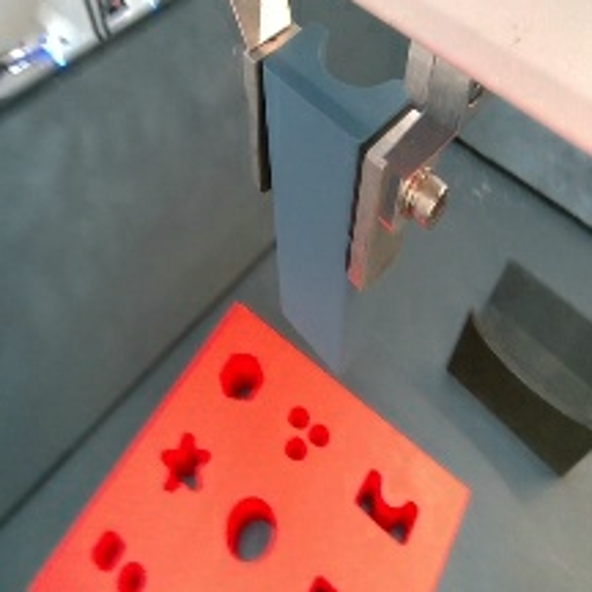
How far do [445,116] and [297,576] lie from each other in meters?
0.27

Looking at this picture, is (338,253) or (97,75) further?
(97,75)

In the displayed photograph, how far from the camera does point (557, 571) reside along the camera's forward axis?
0.34m

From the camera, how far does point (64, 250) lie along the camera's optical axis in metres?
0.38

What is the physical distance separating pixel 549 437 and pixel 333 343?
281mm

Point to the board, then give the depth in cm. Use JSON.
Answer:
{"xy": [248, 508], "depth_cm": 33.4}

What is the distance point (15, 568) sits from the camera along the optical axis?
1.146 feet

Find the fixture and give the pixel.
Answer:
(530, 365)

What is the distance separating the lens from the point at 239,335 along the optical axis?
0.39 m

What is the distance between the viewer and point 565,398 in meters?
0.40

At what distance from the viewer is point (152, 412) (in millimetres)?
408

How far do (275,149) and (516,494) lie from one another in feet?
1.13

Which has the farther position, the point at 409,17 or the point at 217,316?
the point at 217,316

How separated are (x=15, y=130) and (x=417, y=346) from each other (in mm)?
395

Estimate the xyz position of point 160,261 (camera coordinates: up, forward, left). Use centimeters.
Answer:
(2.5, 42.3, 13.4)

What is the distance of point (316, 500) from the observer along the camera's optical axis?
0.32 meters

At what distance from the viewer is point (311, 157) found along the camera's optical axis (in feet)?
0.40

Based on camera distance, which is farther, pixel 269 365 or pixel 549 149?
pixel 549 149

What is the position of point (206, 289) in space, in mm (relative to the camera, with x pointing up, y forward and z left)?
(5, 450, 93)
